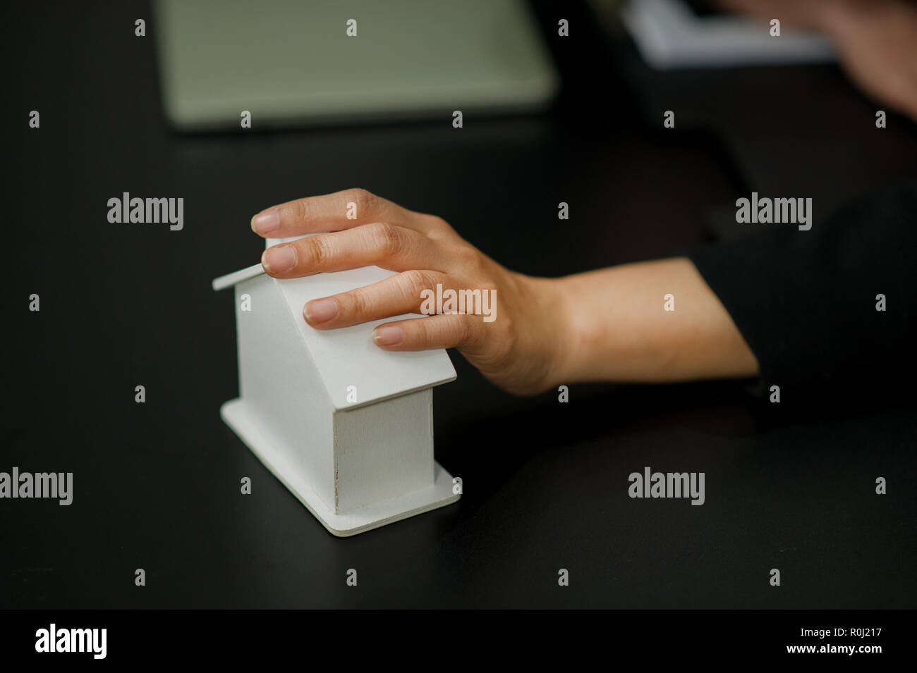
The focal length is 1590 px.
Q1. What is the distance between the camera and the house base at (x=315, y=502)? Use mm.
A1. 649

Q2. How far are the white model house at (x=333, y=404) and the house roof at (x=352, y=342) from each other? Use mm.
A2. 30

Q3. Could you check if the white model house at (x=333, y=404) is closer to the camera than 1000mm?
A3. Yes

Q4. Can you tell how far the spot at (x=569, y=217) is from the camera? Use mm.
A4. 883

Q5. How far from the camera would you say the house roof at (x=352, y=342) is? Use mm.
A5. 627

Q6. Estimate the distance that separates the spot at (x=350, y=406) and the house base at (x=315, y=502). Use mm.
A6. 58

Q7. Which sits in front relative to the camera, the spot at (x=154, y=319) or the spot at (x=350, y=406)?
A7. spot at (x=350, y=406)

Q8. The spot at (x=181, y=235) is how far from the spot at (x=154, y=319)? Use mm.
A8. 87

